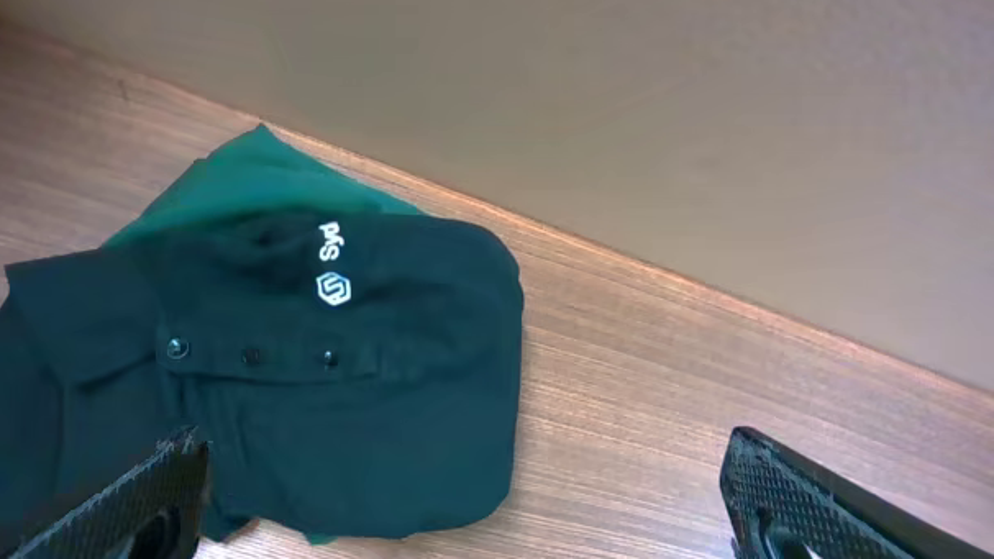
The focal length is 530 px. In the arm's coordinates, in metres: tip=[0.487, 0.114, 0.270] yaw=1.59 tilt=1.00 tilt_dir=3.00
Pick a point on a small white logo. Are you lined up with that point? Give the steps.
Small white logo: at (332, 282)
Where the gripper would land if it went straight down: (359, 531)
Gap right in the picture ≈ -0.034 m
Gap up in the picture ≈ 0.139 m
Picture right, in the arm's axes = (cos(yaw), sin(yaw)) = (cos(1.59), sin(1.59)) = (-0.019, 1.000)
Picture up, in the arm's axes = (-sin(yaw), cos(yaw)) = (-1.000, -0.019)
Move = gap right * picture right + gap up * picture up = -0.034 * (-0.019, 1.000) + 0.139 * (-1.000, -0.019) = (-0.138, -0.037) m
New position = tip + move = (0.487, 0.114) + (-0.138, -0.037) = (0.349, 0.077) m
Length of the move = sqrt((-0.138)^2 + (-0.037)^2) = 0.143 m
Lined up (within 0.02 m)? 0.143 >= 0.02, so no
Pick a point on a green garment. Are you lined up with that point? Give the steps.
Green garment: at (256, 176)
Where the gripper would land if it went straight down: (359, 531)
Gap right in the picture ≈ -0.101 m
Gap up in the picture ≈ 0.231 m
Picture right, in the arm's axes = (cos(yaw), sin(yaw)) = (cos(1.59), sin(1.59)) = (-0.019, 1.000)
Picture up, in the arm's axes = (-sin(yaw), cos(yaw)) = (-1.000, -0.019)
Move = gap right * picture right + gap up * picture up = -0.101 * (-0.019, 1.000) + 0.231 * (-1.000, -0.019) = (-0.229, -0.105) m
New position = tip + move = (0.487, 0.114) + (-0.229, -0.105) = (0.258, 0.009) m
Length of the move = sqrt((-0.229)^2 + (-0.105)^2) = 0.252 m
Lined up (within 0.02 m)? 0.252 >= 0.02, so no
